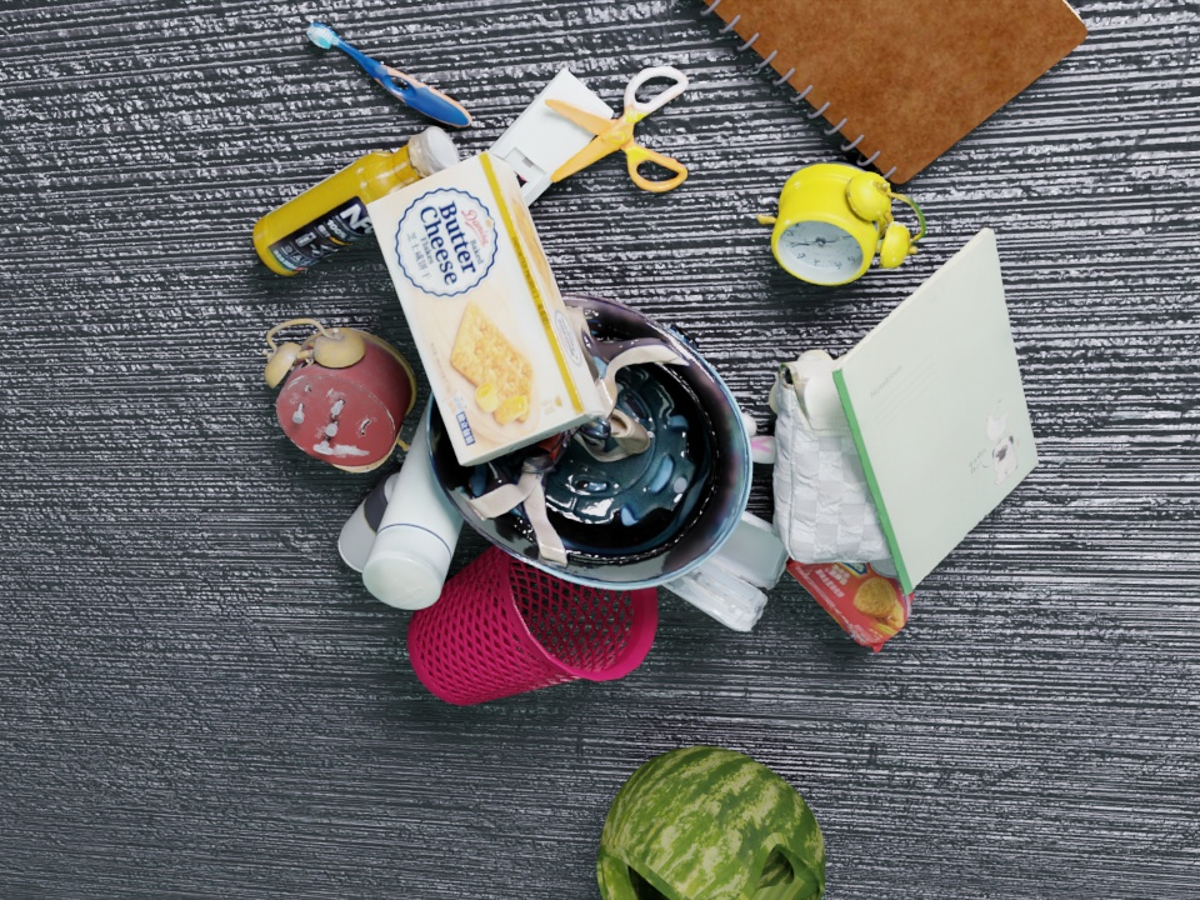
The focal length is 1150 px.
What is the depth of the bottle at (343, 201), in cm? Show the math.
Edge pixels: (260, 259), (454, 144)
Real span across the line of sight ~ 17.9 cm
Span in pixels = sqrt((454 - 260)**2 + (259 - 144)**2) = 226 px
Depth = focal length * real span / span in pixels = 1150 * 17.9 / 226 = 91.1 cm
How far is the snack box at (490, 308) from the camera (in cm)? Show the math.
Edge pixels: (432, 175), (537, 442)
Real span across the line of sight ~ 21.2 cm
Span in pixels = sqrt((537 - 432)**2 + (442 - 175)**2) = 287 px
Depth = focal length * real span / span in pixels = 1150 * 21.2 / 287 = 84.9 cm
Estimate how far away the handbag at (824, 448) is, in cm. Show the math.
Edge pixels: (824, 351), (887, 575)
Real span across the line of sight ~ 19.5 cm
Span in pixels = sqrt((887 - 824)**2 + (575 - 351)**2) = 233 px
Depth = focal length * real span / span in pixels = 1150 * 19.5 / 233 = 96.2 cm
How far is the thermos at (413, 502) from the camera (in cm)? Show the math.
Edge pixels: (427, 416), (369, 592)
Real span across the line of sight ~ 16.1 cm
Span in pixels = sqrt((427 - 369)**2 + (592 - 416)**2) = 185 px
Depth = focal length * real span / span in pixels = 1150 * 16.1 / 185 = 100.1 cm
